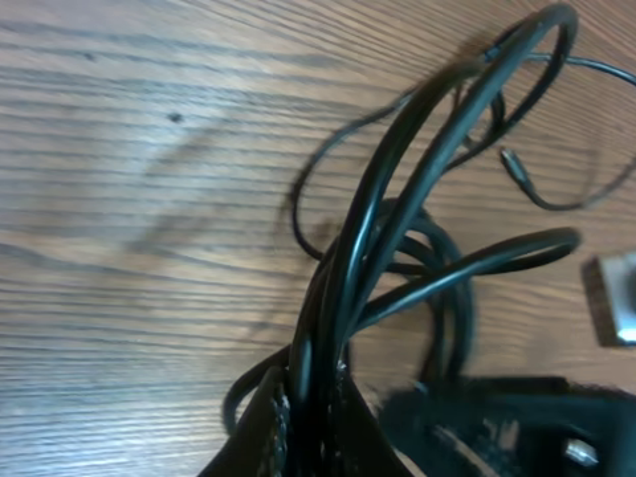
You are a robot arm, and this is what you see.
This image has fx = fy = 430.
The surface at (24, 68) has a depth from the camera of 185 millimetres.
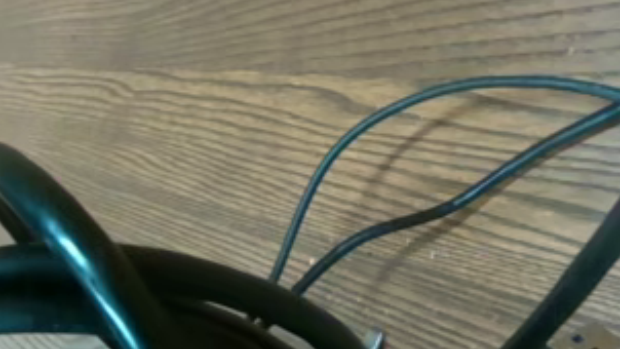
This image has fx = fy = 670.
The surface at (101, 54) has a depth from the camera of 486 millimetres.
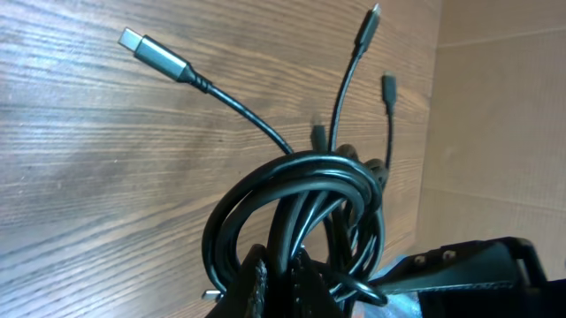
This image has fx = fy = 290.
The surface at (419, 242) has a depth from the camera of 828 millimetres.
